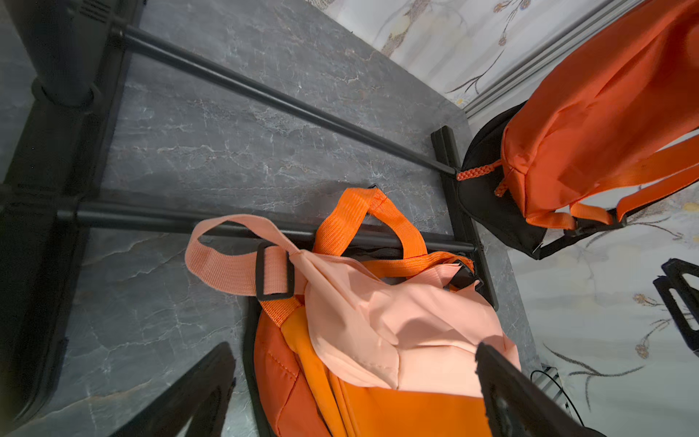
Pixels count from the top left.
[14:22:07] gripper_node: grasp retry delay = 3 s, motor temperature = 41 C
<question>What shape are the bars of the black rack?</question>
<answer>They are long, straight, rounded tubes.</answer>
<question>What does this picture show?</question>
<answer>Orange and peach fabric bags with straps lie by a black metal rack on a grey marble-patterned floor, with dark gripper fingers at the bottom edge.</answer>
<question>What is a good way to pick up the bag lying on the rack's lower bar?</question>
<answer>Grip it by its top handle loop.</answer>
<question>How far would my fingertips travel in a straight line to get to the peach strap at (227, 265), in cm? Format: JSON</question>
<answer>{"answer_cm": 14.3}</answer>
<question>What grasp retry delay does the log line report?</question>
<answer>3 s</answer>
